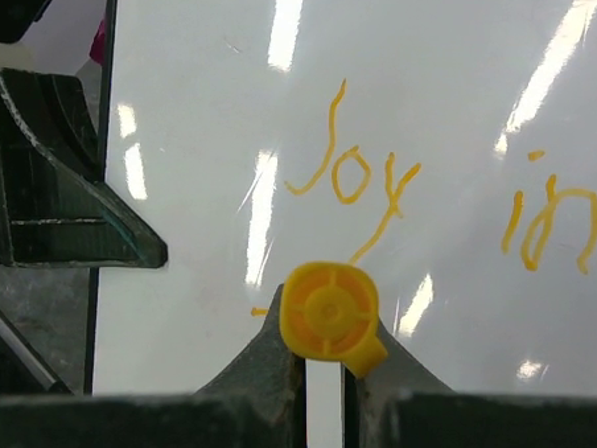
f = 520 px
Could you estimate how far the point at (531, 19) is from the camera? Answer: 0.182 m
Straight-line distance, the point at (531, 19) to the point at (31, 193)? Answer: 0.251 m
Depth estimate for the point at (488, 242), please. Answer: 0.198 m
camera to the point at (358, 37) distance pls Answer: 0.211 m
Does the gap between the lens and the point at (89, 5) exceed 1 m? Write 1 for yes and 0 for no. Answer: 0
